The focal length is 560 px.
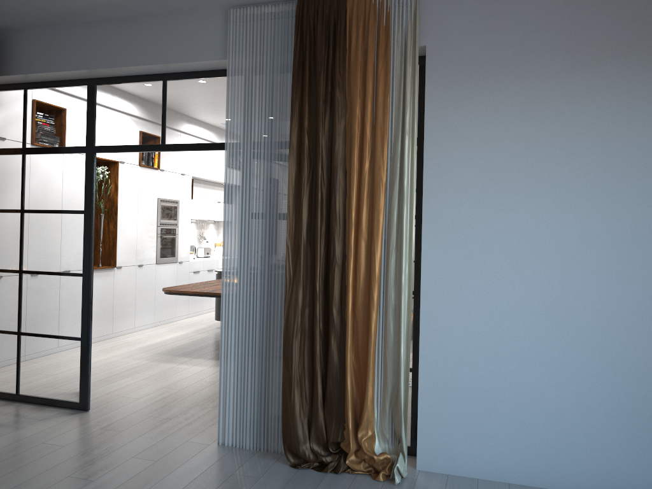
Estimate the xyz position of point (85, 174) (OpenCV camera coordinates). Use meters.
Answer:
(-1.96, -0.45, 4.60)

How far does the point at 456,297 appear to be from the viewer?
11.6ft

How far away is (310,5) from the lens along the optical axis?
3.72m

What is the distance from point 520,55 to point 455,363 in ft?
6.35

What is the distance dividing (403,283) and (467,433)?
1.01 m

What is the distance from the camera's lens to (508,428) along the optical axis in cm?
343

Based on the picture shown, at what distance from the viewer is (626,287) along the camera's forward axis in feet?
10.7

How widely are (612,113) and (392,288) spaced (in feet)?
5.42

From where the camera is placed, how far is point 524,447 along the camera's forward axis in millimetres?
3400

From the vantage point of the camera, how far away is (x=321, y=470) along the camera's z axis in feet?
11.6

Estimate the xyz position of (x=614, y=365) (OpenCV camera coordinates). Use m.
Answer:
(1.67, 0.79, 3.26)

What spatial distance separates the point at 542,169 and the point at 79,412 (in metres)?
3.93

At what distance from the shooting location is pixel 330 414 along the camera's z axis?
3615 mm

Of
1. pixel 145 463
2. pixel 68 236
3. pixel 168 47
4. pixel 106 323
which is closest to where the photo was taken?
pixel 145 463

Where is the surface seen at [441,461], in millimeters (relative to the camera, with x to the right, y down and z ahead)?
(725, 1453, 3541)

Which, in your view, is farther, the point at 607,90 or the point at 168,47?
the point at 168,47

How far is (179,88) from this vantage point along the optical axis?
4.36 meters

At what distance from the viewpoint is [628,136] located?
3256 mm

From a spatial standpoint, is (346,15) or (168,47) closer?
(346,15)

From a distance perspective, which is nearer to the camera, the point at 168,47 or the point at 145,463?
the point at 145,463

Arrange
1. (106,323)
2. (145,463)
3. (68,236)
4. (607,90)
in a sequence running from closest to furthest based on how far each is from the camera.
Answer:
(607,90) → (145,463) → (68,236) → (106,323)

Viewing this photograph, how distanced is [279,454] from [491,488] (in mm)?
1357

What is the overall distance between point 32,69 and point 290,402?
3.32 m
